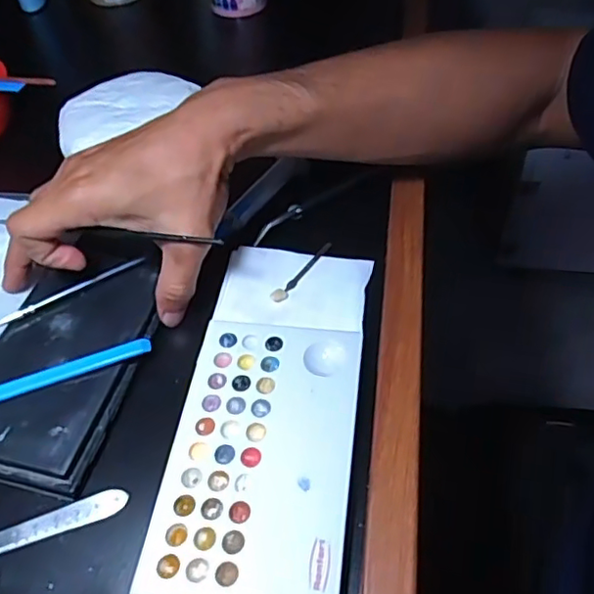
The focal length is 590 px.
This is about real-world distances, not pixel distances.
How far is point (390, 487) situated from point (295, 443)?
0.172 ft

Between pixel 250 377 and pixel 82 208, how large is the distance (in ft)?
0.434

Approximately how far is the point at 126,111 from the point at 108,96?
0.088 feet

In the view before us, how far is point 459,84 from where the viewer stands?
13.90 inches

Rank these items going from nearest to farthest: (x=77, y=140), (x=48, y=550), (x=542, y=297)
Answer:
(x=48, y=550), (x=77, y=140), (x=542, y=297)

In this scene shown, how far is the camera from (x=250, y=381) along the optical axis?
0.331 meters

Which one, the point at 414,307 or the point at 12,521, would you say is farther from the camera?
the point at 414,307

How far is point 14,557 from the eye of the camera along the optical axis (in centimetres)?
28.9

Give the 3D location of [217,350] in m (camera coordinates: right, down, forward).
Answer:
(-0.046, 0.031, 0.344)

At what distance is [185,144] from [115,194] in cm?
4.8

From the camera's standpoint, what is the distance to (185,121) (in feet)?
1.096

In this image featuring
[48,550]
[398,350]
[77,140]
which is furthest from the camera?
[77,140]

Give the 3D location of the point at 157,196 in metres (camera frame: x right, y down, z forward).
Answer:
(-0.078, -0.057, 0.326)

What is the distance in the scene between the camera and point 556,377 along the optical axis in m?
1.192

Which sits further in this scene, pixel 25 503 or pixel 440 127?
pixel 440 127

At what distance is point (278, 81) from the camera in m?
0.338

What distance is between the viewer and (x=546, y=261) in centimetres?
132.1

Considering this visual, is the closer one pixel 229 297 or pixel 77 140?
pixel 229 297

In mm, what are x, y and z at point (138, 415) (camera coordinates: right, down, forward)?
(-90, 66, 336)

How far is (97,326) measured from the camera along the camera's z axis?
14.14 inches

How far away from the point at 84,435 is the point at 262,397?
0.097 metres

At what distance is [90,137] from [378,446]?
1.017 feet

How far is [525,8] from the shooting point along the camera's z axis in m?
1.072
